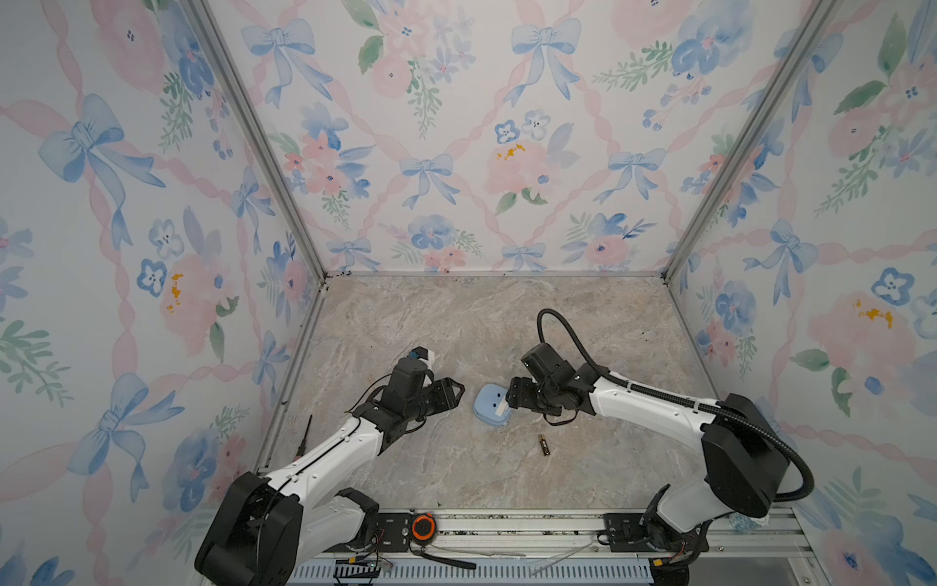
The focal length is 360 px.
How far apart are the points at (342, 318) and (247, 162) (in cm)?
46.9
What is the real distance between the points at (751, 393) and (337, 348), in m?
1.070
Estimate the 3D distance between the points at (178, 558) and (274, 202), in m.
0.826
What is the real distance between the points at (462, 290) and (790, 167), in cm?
87.0
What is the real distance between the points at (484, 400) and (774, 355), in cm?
67.8
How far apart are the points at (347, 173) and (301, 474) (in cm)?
79.9
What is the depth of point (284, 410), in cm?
94.9
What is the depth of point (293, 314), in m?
1.116
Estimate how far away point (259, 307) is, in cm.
92.1
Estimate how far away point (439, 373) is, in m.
1.001
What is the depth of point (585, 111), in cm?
87.8
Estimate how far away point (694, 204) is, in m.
1.061
